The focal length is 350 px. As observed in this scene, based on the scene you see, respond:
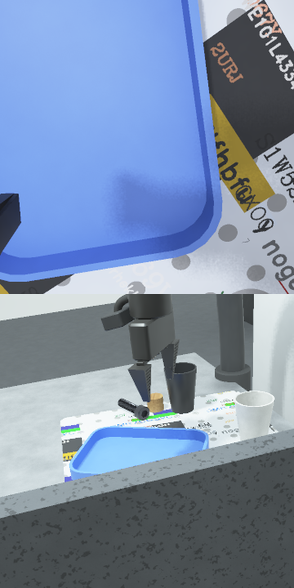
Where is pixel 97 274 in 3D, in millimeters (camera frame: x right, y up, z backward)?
(-38, -98, -271)

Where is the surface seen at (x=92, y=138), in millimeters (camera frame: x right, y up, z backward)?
(-37, 6, -241)

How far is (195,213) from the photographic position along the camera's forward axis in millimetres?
260

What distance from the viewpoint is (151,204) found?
25.6cm

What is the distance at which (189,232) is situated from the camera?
0.838ft

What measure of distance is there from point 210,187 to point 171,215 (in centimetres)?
4.0

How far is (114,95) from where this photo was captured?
0.772ft

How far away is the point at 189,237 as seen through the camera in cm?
25.0

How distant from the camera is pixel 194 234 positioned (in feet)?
0.816

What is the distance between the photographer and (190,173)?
25.2 centimetres

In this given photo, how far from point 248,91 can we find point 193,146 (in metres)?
0.052

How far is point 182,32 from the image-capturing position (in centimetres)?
22.8

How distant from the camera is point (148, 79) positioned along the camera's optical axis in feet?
0.768

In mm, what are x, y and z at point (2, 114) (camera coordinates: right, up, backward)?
(-98, 22, -233)
